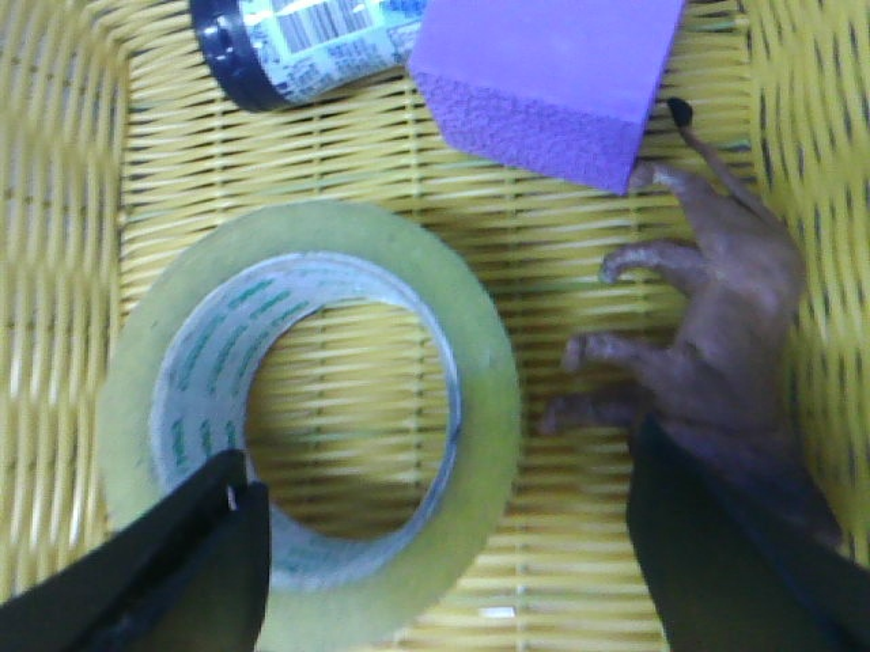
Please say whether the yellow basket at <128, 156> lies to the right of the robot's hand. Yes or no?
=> No.
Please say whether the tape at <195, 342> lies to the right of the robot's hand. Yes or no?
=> No.
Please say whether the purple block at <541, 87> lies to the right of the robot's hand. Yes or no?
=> Yes.
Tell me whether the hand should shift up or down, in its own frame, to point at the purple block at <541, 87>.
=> Up.
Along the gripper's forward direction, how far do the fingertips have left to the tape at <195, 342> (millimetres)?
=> 72 mm.
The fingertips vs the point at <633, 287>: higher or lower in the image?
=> Lower.
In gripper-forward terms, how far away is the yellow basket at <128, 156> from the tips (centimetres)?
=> 15.5 cm.
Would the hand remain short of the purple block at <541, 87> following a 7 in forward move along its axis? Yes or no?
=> No.
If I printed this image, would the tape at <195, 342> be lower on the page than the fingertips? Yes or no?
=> No.
